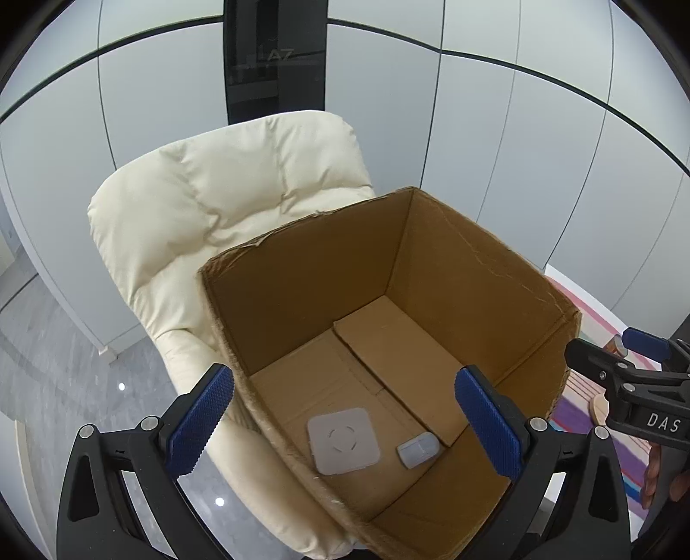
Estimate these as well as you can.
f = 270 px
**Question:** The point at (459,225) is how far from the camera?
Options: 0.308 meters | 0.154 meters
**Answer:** 0.308 meters

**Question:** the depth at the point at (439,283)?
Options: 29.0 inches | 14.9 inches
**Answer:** 14.9 inches

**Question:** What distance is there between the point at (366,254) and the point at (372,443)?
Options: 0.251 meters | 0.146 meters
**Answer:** 0.251 meters

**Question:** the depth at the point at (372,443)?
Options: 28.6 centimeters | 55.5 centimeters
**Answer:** 28.6 centimeters

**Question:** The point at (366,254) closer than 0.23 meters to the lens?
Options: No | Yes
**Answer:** No

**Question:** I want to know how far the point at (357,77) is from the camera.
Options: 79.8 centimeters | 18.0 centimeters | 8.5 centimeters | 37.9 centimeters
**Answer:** 79.8 centimeters

